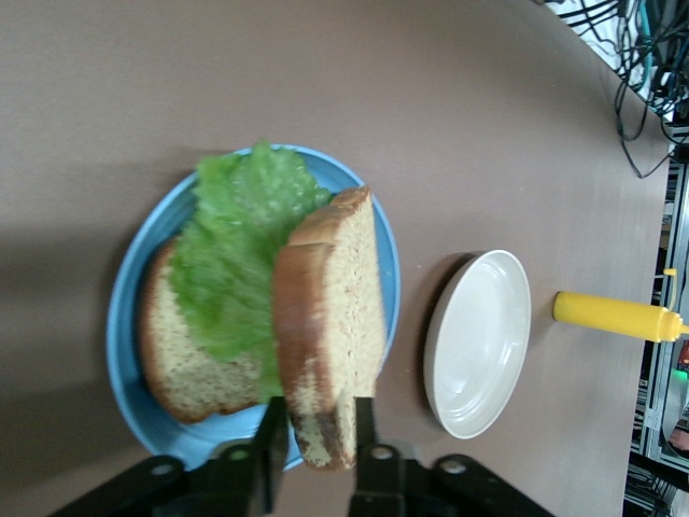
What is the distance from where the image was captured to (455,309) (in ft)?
1.409

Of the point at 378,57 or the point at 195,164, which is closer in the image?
the point at 195,164

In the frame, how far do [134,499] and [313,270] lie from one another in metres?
0.073

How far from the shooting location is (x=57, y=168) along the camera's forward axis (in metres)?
0.189

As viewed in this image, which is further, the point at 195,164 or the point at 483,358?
the point at 483,358

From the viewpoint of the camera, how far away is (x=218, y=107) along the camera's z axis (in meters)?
0.238

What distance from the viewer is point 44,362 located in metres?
0.194

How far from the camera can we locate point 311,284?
0.410ft

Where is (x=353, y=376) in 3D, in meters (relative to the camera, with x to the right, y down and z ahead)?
(0.002, 0.043, 0.159)

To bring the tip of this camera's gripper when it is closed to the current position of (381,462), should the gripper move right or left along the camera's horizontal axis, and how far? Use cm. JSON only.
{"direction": "right", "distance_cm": 1.9}

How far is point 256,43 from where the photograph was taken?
24.9 centimetres

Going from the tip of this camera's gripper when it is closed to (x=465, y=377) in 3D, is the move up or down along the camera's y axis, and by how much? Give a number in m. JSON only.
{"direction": "down", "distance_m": 0.066}

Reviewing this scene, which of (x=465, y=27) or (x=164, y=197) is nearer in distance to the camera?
(x=164, y=197)

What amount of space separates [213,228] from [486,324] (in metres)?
0.367

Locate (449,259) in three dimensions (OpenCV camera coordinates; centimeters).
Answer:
(10.3, -0.4, 42.5)

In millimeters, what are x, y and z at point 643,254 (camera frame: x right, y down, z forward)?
(773, -21, 1083)

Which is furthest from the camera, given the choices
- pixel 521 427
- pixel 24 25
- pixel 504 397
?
pixel 521 427

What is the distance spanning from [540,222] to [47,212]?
0.562 metres

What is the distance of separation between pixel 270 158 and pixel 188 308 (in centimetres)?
8.6

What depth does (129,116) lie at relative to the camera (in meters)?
0.207

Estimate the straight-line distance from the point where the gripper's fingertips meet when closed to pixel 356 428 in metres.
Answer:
0.032

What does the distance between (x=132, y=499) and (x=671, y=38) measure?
1206 millimetres

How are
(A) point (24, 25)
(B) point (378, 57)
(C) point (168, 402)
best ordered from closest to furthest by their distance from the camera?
(A) point (24, 25) < (C) point (168, 402) < (B) point (378, 57)

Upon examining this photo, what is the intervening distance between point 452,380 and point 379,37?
0.337 metres

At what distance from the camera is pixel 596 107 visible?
2.264ft

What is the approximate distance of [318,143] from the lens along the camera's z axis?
11.45 inches

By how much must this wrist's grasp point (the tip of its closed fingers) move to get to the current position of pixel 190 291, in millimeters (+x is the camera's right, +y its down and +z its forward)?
(-70, -48, 47)
